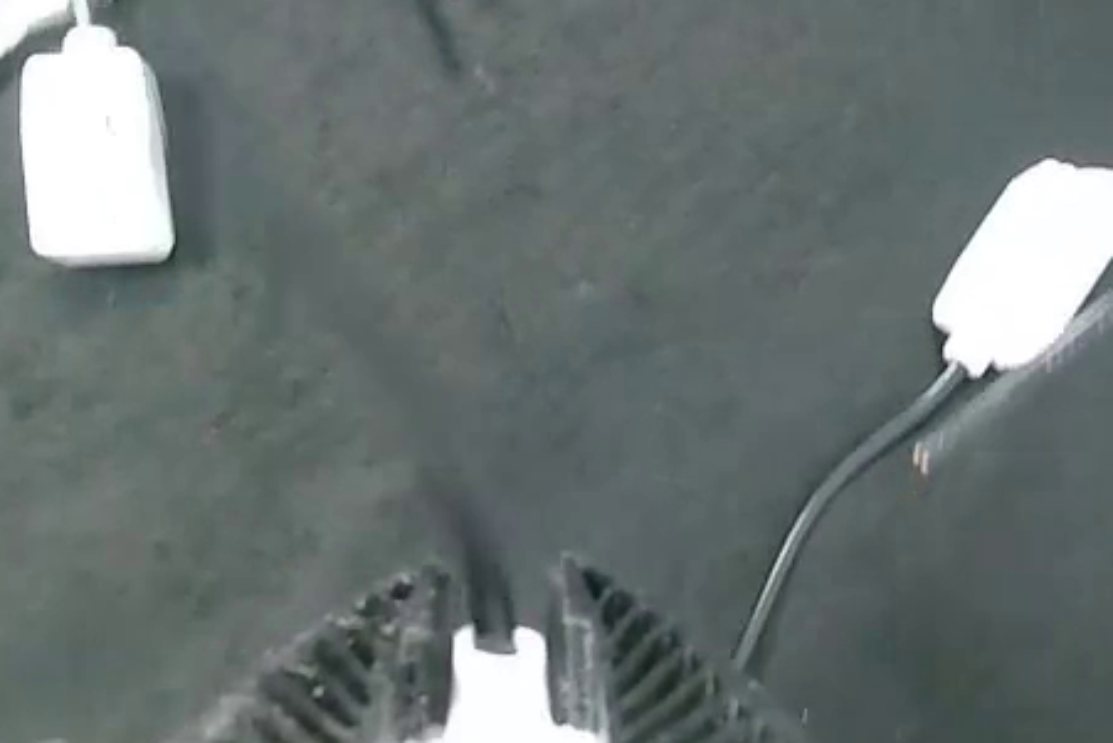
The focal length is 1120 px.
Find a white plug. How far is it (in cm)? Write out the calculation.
Pixel: (1042, 248)
Opposite edges: (950, 362), (1109, 168)
Apparent size = √((1109 - 950)² + (362 - 168)²) = 251 px
Physical size ≈ 7.0 cm
Distance from the camera = focal length · physical size / apparent size = 1120 · 7.0 / 251 = 31.2 cm
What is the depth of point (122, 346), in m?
0.293
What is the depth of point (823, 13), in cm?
31.4
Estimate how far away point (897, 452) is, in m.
0.307
